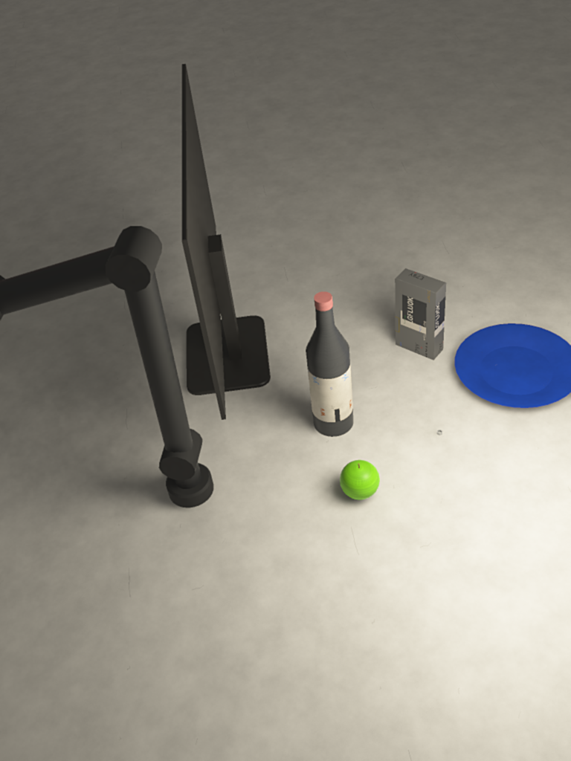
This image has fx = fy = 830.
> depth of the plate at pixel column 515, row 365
about 162 centimetres
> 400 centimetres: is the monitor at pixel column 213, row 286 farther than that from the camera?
nope
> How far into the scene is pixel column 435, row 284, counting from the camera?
about 156 centimetres
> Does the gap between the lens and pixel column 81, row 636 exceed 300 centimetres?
nope
